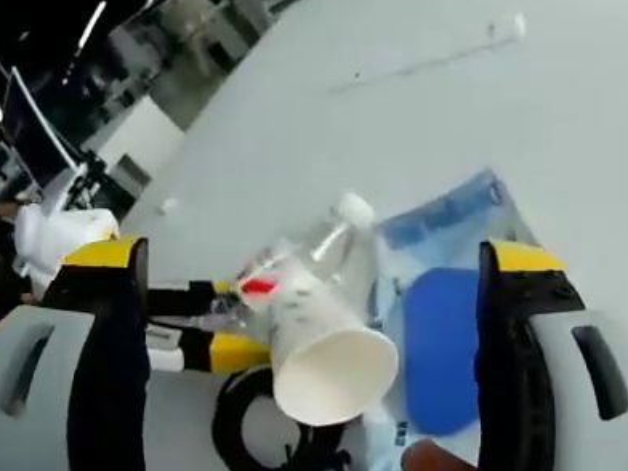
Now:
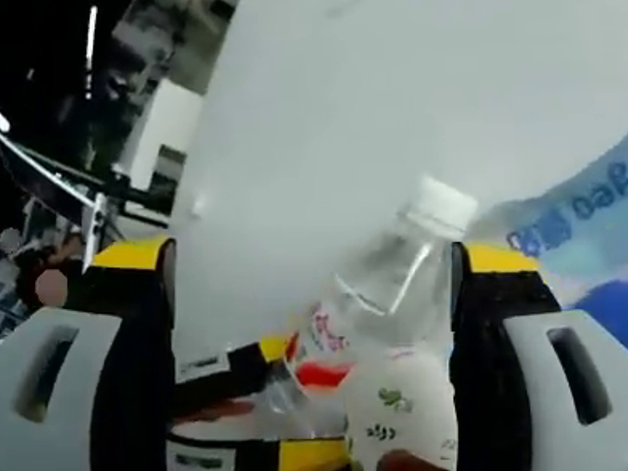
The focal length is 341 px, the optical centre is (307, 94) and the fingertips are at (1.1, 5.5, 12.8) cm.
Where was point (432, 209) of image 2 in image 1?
[349, 209]
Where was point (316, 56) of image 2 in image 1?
[300, 121]
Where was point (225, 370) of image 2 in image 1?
[184, 290]
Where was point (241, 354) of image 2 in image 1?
[197, 285]
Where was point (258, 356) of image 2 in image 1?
[211, 288]
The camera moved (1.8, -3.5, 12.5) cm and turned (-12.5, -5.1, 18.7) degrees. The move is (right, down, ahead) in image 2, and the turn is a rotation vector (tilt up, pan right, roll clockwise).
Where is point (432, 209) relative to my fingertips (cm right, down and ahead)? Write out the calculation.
Match in image 1: (349, 209)
Lens distortion: noticeable, but triangulation still works here
Corrected for the turn = (349, 209) rotated by (12.5, 5.1, -18.7) degrees = (400, 110)
Disparity in y = 110 - 209 = -99 px
Pixels from centre = 110 - 94 = 16 px
Depth = (focal length * move down - pixels from centre * move ahead) / disparity = (341 * (-3.5) - 16 * 12.5) / (-99) = (-1193.5 - 200) / (-99) = -1393.5 / (-99) = 14.1 cm
Right of the camera ≈ 5.6 cm
Down from the camera ≈ 5.2 cm
Offset = (right, down, depth) - fingertips = (5.6, 5.2, 14.1) - (1.1, 5.5, 12.8) = (4.5, -0.3, 1.3) cm
Would closing now pinch that exact spot? maybe
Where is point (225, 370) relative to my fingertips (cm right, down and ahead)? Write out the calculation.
Match in image 1: (184, 290)
Lens distortion: too large to triangulate
Depth by eye ≈ 15.4 cm
Right of the camera ≈ -5.1 cm
Down from the camera ≈ 17.1 cm
Offset = (right, down, depth) - fingertips = (-5.1, 17.1, 15.4) - (1.1, 5.5, 12.8) = (-6.2, 11.6, 2.6) cm
Would closing now pinch that exact spot? no
